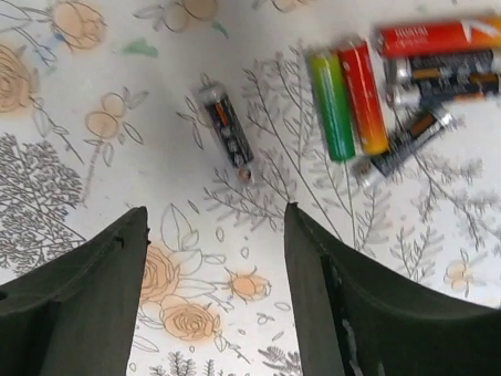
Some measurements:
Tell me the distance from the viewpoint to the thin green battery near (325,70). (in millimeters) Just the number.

152

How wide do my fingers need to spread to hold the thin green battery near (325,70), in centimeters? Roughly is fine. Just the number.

1

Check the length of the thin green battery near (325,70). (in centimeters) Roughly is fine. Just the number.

4

